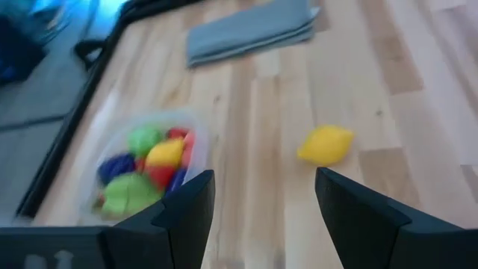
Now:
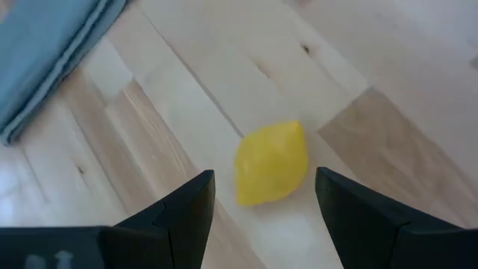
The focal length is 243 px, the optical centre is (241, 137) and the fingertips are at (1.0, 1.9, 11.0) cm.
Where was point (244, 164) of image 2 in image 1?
[313, 137]
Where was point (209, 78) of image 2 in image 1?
[317, 97]
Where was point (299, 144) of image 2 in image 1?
[346, 143]
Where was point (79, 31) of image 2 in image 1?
[266, 39]
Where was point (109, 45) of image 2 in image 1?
[277, 53]
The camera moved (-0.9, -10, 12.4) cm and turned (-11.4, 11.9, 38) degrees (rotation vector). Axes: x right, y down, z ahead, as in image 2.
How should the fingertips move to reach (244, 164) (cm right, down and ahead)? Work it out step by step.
Same point in image 1: (313, 137)
Lens distortion: small
With the camera's turn undone = (313, 137) rotated by (11.4, -11.9, -38) degrees = (235, 64)
Disparity in y = 64 - 164 = -100 px
Pixels from centre = 64 - 137 = -73 px
Depth = (focal length × move down - pixels from centre × move ahead) / disparity = (243 × (-10) - (-73) × 12.4) / (-100) = (-2430 - (-905.2)) / (-100) = -1524.8 / (-100) = 15.2 cm
Right of the camera = (x - centre x) × depth / focal length = (244 - 241) × 15.2 / 243 = 0.2 cm
Down from the camera = (y - centre y) × depth / focal length = (164 - 137) × 15.2 / 243 = 1.7 cm
From the fingertips = (right, down, depth) - fingertips = (0.2, 1.7, 15.2) - (1.0, 1.9, 11.0) = (-0.8, -0.2, 4.2) cm
Is that point where the fingertips would close? no
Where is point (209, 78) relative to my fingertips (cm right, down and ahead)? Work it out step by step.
Same point in image 1: (317, 97)
Lens distortion: small
With the camera's turn undone = (317, 97) rotated by (11.4, -11.9, -38) degrees = (213, 26)
Disparity in y = 26 - 78 = -52 px
Pixels from centre = 26 - 137 = -111 px
Depth = (focal length × move down - pixels from centre × move ahead) / disparity = (243 × (-10) - (-111) × 12.4) / (-52) = (-2430 - (-1376.4)) / (-52) = -1053.6 / (-52) = 20.3 cm
Right of the camera = (x - centre x) × depth / focal length = (209 - 241) × 20.3 / 243 = -2.7 cm
Down from the camera = (y - centre y) × depth / focal length = (78 - 137) × 20.3 / 243 = -4.9 cm
From the fingertips = (right, down, depth) - fingertips = (-2.7, -4.9, 20.3) - (1.0, 1.9, 11.0) = (-3.7, -6.8, 9.3) cm
Is that point where the fingertips would close? no
